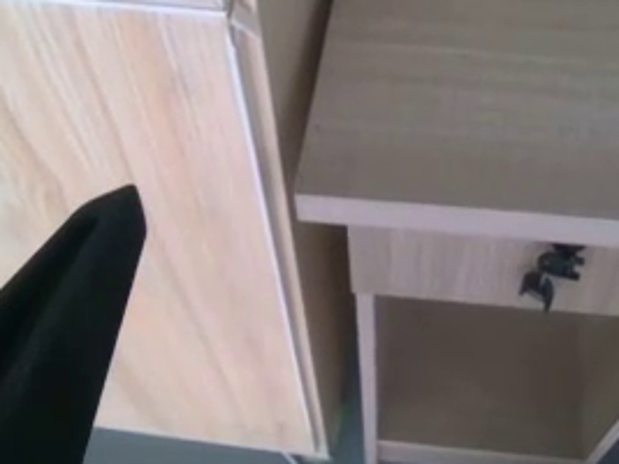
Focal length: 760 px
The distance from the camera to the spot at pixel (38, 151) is 21.3 in.
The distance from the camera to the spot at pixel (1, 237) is 26.0 in.
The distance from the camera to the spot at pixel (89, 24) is 17.0 in.
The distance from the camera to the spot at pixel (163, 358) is 32.6 in.
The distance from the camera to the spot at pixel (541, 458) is 38.9 in.
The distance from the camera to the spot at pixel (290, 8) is 19.6 in.
